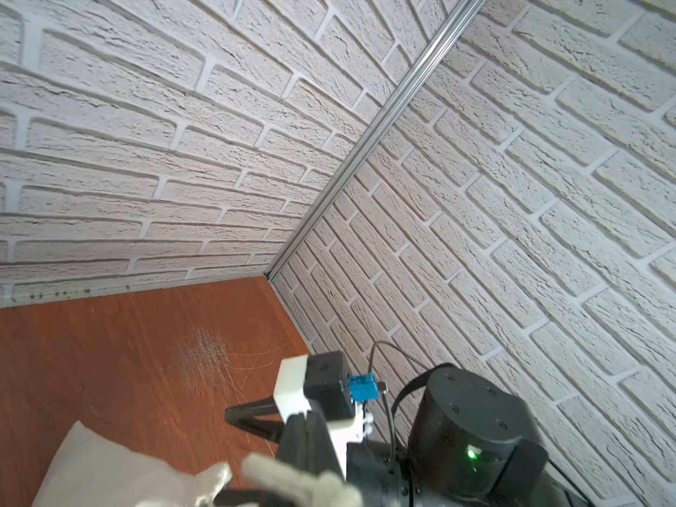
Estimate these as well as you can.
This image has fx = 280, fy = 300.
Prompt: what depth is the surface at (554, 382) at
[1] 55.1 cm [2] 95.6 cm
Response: [1]

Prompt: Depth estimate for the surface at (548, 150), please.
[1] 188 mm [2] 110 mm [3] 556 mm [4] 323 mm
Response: [3]

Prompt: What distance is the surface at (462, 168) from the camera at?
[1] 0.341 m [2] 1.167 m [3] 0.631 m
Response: [3]

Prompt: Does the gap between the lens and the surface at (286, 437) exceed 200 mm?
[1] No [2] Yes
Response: [1]

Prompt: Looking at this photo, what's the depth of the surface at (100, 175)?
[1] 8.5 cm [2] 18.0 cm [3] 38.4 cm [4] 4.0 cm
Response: [3]

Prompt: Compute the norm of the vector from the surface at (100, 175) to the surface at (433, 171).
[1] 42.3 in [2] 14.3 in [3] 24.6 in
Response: [3]

